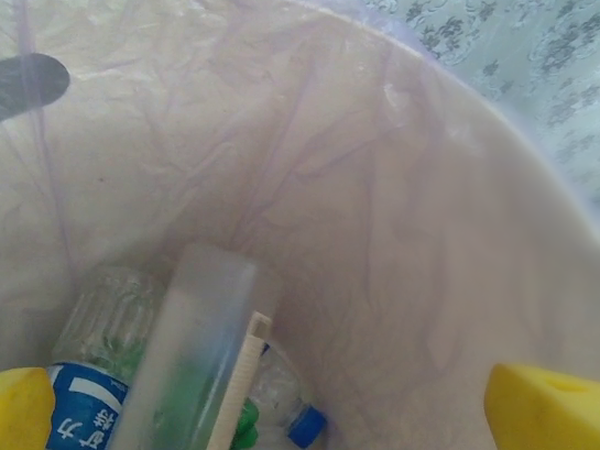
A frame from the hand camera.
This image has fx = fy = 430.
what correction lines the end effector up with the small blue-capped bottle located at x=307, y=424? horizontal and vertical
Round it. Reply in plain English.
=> Move the gripper 3 centimetres right and 21 centimetres down.
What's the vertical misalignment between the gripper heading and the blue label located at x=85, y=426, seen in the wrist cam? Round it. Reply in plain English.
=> I'd say 13 centimetres down.
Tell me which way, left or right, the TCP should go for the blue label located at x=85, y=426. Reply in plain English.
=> left
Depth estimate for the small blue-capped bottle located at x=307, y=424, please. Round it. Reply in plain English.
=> That's 34 centimetres.
